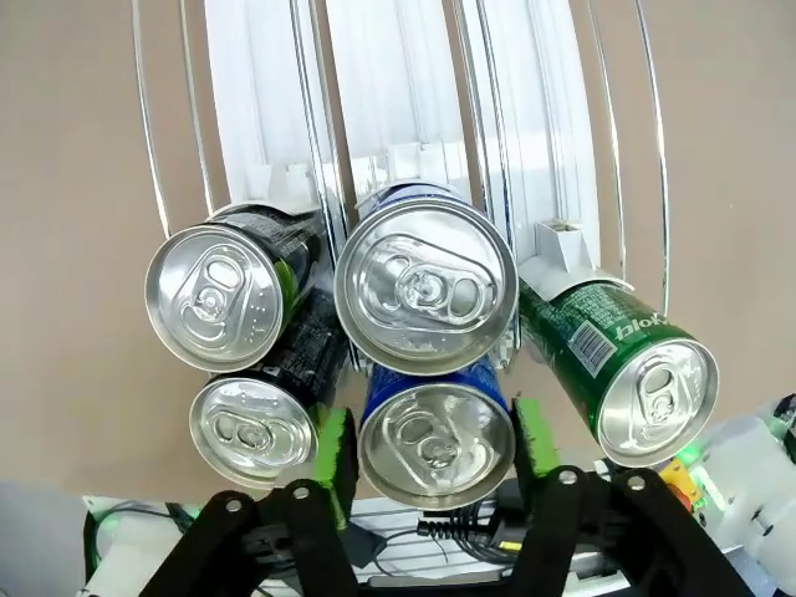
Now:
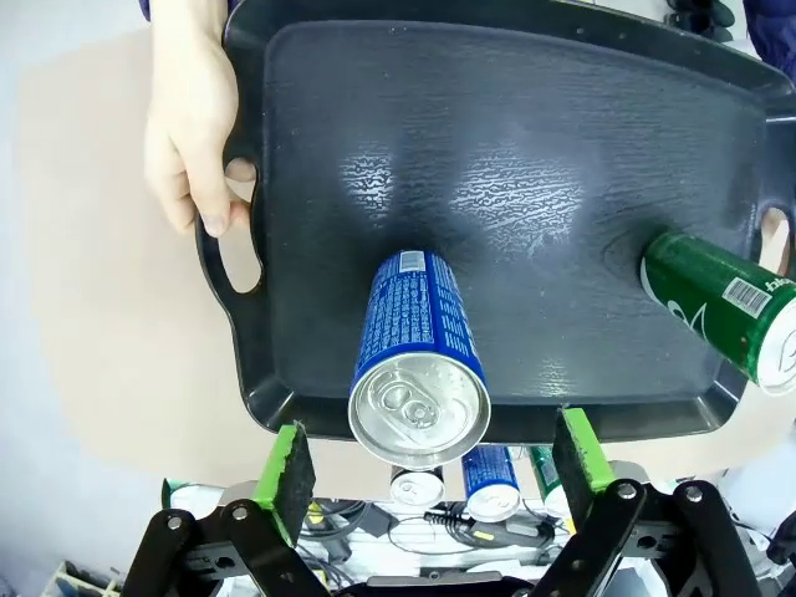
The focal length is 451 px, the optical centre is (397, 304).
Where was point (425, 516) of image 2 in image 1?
[420, 529]
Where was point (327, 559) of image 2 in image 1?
out of view
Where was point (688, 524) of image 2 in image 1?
on the gripper
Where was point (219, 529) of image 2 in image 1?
on the gripper
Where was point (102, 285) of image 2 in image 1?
out of view
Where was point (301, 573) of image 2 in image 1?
on the gripper
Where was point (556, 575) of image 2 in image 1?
on the gripper
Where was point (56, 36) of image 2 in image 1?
out of view
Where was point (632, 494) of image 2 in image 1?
on the gripper
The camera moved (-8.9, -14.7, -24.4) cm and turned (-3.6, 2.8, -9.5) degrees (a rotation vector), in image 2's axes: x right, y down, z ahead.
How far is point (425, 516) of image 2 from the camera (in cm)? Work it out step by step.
In image 1: (420, 529)
Lens distortion: too large to triangulate
Depth: about 74.3 cm
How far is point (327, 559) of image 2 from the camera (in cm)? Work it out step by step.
In image 1: out of view, so can't triangulate
Depth: about 79.3 cm
